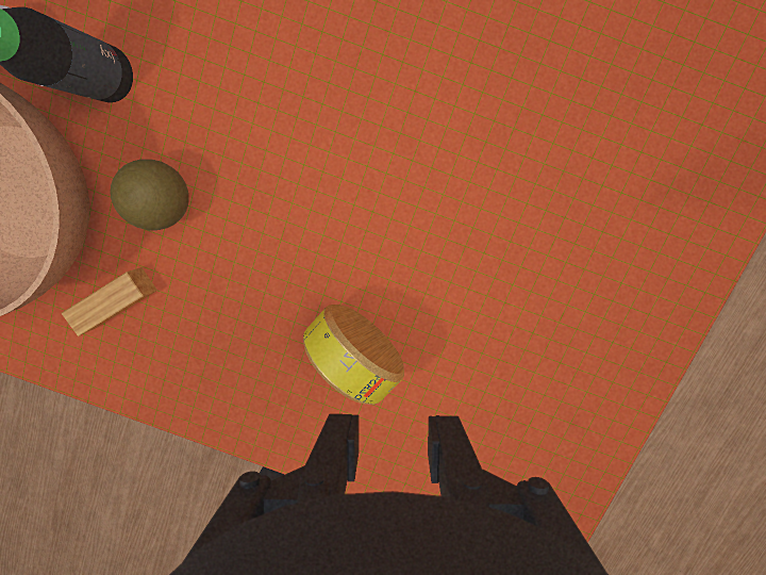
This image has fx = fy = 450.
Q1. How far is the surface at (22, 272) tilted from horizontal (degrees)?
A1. approx. 51°

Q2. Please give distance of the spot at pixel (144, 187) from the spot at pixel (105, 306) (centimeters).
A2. approx. 12 cm

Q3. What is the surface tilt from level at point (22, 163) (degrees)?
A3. approx. 0°

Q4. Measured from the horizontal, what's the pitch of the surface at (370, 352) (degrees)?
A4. approx. 90°

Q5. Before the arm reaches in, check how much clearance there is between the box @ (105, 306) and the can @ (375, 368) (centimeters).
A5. approx. 15 cm

